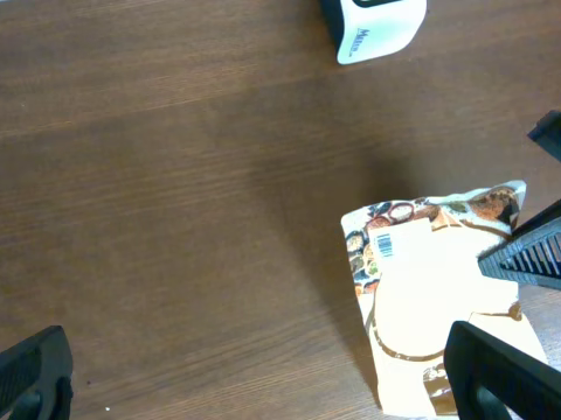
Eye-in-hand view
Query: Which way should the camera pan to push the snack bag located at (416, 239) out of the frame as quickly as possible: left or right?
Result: left
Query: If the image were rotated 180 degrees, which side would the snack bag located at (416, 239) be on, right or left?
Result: left
